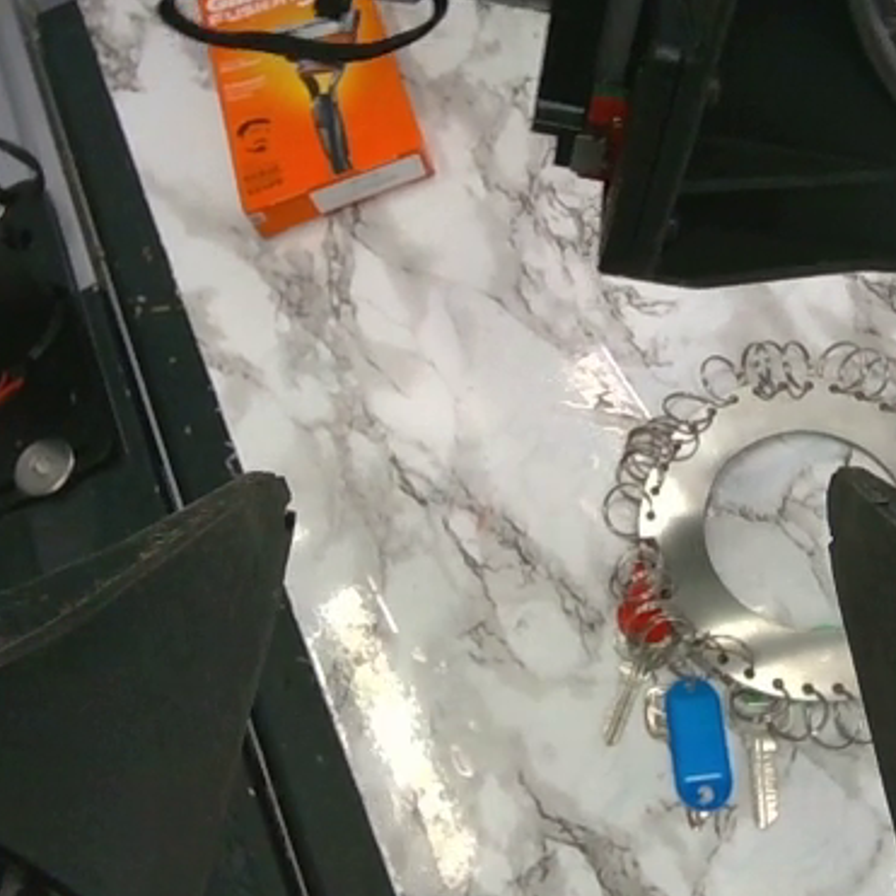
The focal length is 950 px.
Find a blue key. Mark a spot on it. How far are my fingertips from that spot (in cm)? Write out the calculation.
Where the fingertips would meet: at (552, 493), depth ≈ 14.9 cm
Blue key: at (694, 713), depth ≈ 36.2 cm
Ahead = object depth - fingertip depth = 36.2 - 14.9 = 21.3 cm
Right of the fingertips ≈ 4.6 cm
Down from the fingertips ≈ 11.3 cm
Distance = √(ahead² + right² + down²) = √(21.3² + 4.6² + 11.3²) = 24.5 cm
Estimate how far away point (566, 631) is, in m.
0.394
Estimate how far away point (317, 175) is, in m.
0.494
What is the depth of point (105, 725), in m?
0.092
